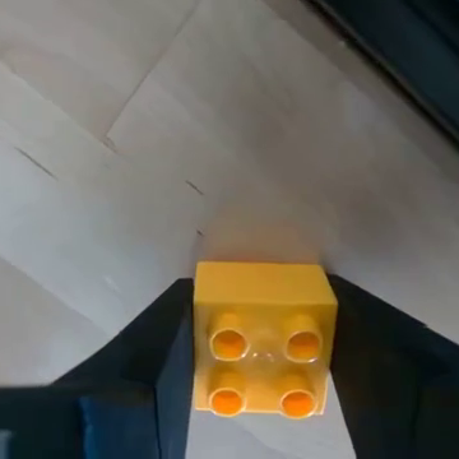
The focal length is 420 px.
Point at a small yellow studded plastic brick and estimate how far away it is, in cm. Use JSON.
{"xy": [264, 338], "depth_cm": 9.3}
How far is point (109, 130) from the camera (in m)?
0.101
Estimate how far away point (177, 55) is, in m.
0.093
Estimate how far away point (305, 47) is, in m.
0.090
